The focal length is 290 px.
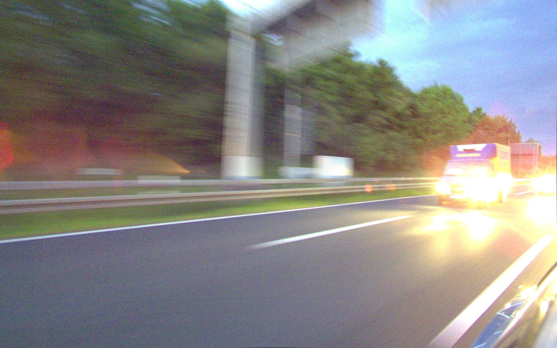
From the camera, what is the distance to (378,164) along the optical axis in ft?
90.2

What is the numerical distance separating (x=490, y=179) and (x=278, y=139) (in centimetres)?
1302

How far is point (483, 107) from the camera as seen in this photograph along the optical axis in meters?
58.8

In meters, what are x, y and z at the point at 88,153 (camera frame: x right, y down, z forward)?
(-8.36, -0.72, 12.96)

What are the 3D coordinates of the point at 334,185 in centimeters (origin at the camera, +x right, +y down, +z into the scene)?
(338, 79, 1644)

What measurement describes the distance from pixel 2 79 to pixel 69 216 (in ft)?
17.1

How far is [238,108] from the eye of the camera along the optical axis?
12828mm

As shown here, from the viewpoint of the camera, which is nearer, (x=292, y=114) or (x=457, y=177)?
(x=457, y=177)

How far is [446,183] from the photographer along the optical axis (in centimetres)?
1361

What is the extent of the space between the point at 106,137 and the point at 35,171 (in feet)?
10.0

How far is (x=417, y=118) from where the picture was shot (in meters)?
33.9

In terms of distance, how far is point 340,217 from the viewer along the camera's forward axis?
9571 mm

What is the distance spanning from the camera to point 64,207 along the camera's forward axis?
7371mm

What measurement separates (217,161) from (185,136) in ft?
9.50

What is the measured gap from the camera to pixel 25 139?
11.0 m

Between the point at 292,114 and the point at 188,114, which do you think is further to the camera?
the point at 292,114

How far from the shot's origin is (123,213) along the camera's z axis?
8475 mm

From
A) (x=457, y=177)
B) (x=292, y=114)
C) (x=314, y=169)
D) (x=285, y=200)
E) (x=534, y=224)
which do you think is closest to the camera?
(x=534, y=224)

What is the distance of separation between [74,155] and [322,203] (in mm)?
11121

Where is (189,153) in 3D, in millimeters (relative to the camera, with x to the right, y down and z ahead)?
(-4689, -886, 15832)

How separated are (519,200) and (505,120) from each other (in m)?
68.0

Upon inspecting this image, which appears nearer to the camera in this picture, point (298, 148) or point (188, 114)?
point (188, 114)

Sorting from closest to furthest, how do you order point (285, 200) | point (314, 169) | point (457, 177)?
point (285, 200) < point (457, 177) < point (314, 169)
